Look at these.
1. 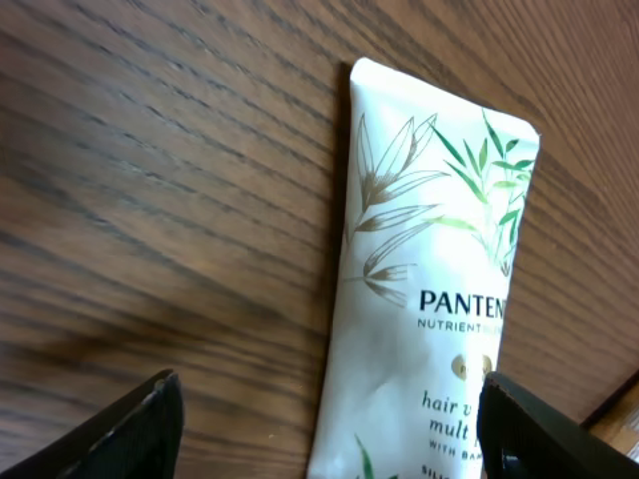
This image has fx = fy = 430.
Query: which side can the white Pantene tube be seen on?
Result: right
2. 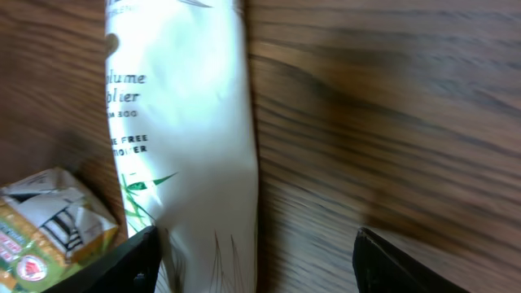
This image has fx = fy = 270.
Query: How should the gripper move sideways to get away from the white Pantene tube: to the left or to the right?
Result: right
